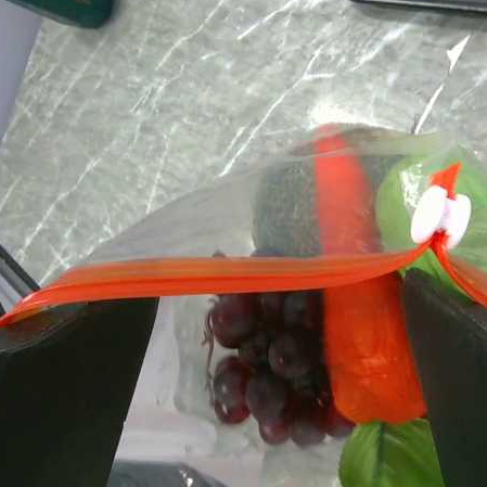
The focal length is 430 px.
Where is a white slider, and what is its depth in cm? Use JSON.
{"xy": [437, 215], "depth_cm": 12.6}
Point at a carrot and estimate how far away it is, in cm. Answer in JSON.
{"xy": [374, 379], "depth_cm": 16.1}
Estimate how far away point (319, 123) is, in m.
0.357
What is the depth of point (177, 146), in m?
0.429
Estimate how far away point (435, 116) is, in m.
0.313
